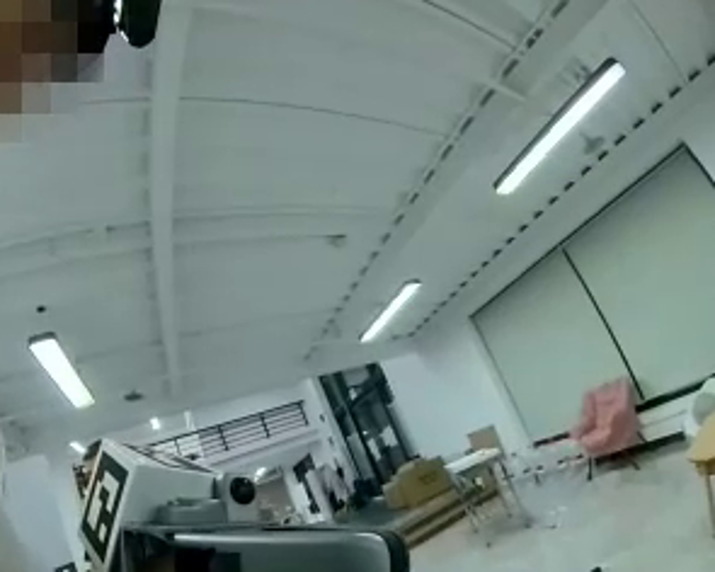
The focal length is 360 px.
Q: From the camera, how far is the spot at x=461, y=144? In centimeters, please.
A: 267.0
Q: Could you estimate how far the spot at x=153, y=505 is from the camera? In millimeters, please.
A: 153
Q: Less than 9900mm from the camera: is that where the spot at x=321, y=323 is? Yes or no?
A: Yes.
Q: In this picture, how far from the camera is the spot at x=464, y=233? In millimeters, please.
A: 3928
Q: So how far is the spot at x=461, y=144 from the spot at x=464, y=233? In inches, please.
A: 55.0
